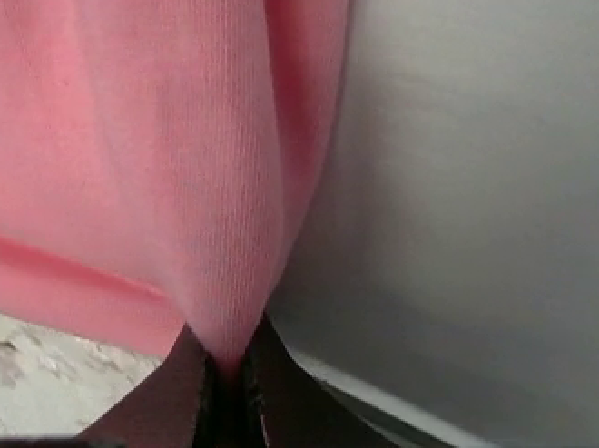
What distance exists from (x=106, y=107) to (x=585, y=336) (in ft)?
0.271

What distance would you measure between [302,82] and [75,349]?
0.112 meters

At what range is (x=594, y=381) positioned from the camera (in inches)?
4.63

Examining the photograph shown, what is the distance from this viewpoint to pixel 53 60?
0.389ft

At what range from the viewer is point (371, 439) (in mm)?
84

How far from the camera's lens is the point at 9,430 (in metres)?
0.242

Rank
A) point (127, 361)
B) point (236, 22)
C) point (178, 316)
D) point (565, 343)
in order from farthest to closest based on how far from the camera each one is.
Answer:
1. point (127, 361)
2. point (178, 316)
3. point (565, 343)
4. point (236, 22)

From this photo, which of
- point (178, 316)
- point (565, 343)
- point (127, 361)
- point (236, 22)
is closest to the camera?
point (236, 22)

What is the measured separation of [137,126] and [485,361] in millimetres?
72

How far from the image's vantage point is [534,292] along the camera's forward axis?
114 mm

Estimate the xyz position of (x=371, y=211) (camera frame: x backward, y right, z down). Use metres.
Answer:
(-0.121, 0.012, -0.002)

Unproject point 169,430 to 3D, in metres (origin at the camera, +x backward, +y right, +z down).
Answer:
(-0.083, -0.015, 0.024)

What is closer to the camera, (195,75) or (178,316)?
(195,75)

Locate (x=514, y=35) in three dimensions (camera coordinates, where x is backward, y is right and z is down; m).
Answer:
(-0.093, 0.027, -0.024)

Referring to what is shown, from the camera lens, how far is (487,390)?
13.0 centimetres

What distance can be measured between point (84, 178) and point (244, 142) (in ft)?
0.130

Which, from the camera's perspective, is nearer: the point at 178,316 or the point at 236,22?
the point at 236,22

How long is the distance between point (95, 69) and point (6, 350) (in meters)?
0.126

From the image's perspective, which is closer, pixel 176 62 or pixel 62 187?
pixel 176 62

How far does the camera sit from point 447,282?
0.398ft

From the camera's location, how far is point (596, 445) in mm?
125

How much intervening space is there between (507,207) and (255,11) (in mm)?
47

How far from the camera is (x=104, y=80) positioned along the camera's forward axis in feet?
0.353
